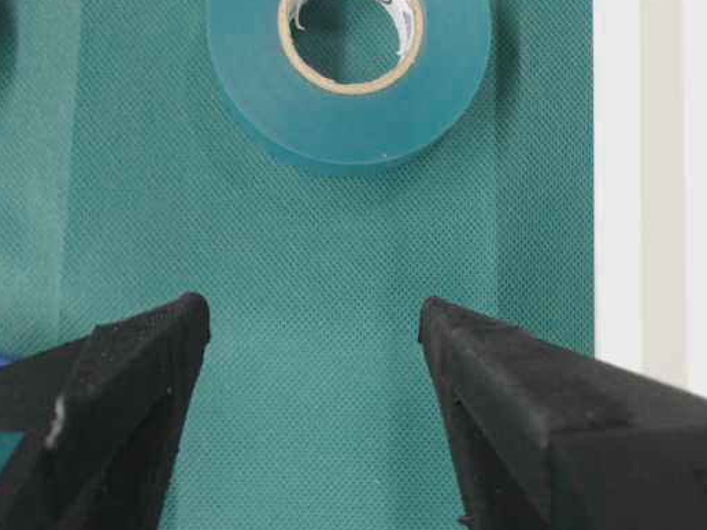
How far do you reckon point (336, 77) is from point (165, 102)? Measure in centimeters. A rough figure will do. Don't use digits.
Five centimetres
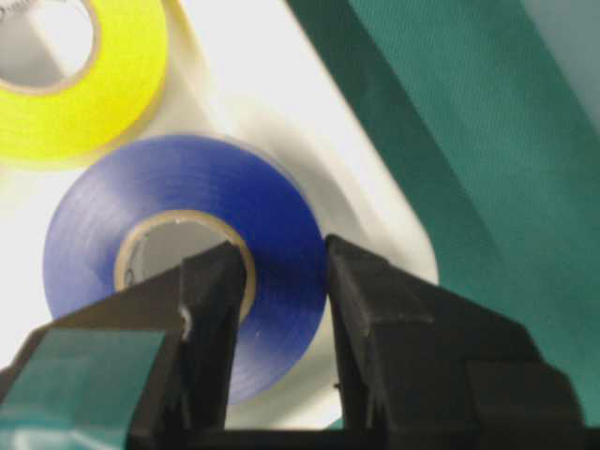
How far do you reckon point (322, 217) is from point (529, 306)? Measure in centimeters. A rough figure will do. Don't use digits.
Eight centimetres
